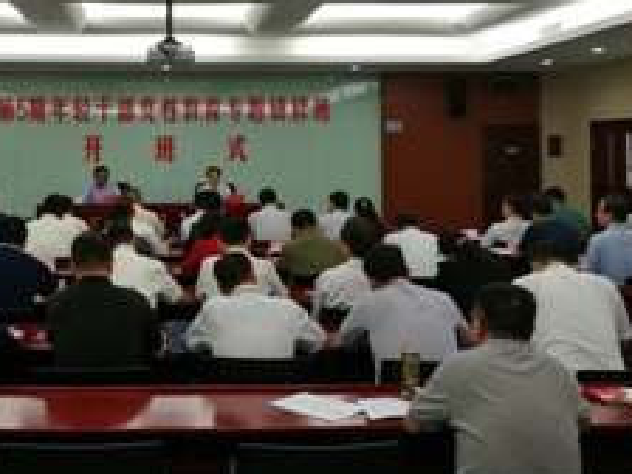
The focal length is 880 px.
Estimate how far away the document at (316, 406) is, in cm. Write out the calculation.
Endpoints: (270, 403), (362, 412)
Real size ≈ 31.5 cm
Apparent size = √((362 - 270)² + (412 - 403)²) = 92 px
Distance from the camera = focal length × real size / apparent size = 880 × 31.5 / 92 = 301.3 cm
